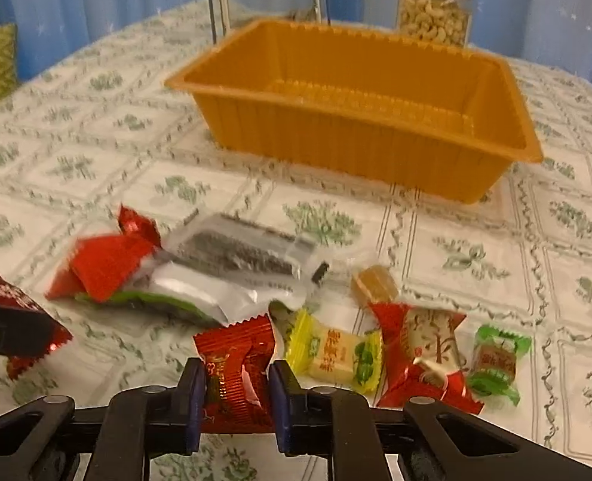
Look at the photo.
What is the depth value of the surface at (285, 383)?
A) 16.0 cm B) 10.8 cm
B)
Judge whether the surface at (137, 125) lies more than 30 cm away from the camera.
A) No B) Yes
B)
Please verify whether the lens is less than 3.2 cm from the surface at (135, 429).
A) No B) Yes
A)
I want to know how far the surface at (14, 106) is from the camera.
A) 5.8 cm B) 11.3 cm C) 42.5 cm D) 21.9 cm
C)
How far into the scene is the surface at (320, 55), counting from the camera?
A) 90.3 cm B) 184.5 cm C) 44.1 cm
C)
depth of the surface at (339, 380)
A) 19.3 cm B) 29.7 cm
A)
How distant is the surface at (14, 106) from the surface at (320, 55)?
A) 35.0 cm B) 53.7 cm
A)
